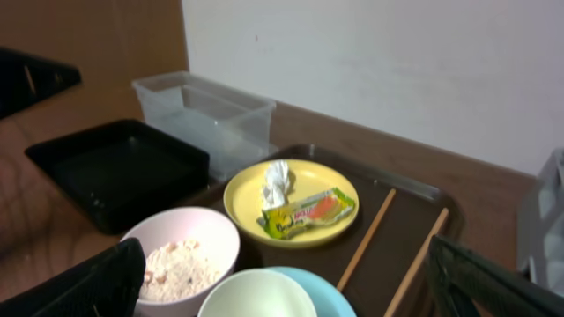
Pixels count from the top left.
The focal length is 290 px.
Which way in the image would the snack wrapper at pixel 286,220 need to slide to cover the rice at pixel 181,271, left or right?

left

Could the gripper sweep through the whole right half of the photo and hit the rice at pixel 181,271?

no

